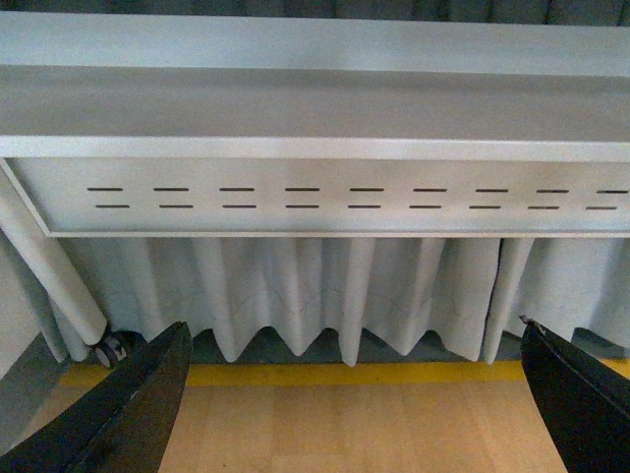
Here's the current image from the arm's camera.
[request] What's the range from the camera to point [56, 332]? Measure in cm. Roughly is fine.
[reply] Around 72 cm.
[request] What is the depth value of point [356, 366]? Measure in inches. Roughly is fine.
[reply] Around 32 in.
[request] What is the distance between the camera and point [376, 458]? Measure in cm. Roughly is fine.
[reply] Around 65 cm.
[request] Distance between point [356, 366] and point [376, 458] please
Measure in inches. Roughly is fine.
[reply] Around 7 in.
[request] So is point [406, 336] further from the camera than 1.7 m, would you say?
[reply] No.
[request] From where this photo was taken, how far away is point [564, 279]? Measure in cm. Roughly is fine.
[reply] Around 72 cm.
